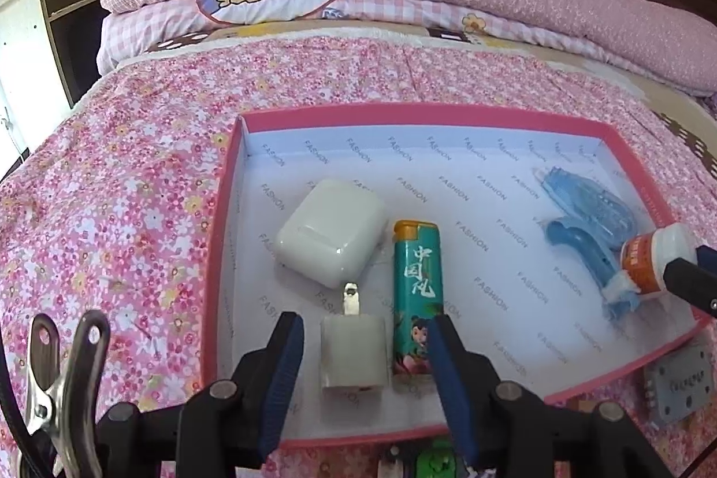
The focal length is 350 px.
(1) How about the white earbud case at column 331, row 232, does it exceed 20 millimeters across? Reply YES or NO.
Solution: YES.
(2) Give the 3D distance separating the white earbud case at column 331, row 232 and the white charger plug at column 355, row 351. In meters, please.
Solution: 0.056 meters.
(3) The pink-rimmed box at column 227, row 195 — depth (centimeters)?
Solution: 16.6 centimeters.
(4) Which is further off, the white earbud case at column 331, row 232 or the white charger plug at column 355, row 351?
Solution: The white earbud case.
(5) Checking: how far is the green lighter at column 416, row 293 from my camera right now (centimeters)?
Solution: 15.6 centimeters.
